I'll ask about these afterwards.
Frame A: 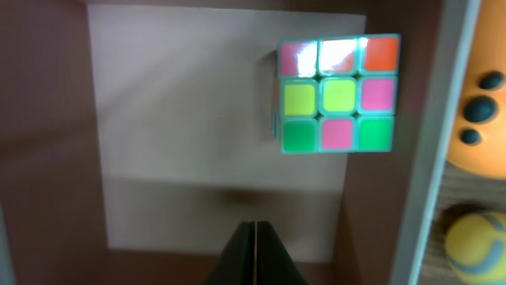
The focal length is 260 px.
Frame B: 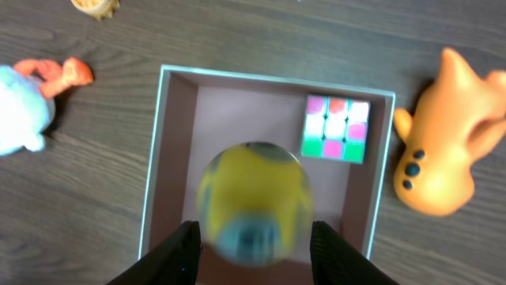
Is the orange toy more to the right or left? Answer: Right.
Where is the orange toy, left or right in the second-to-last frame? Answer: Right.
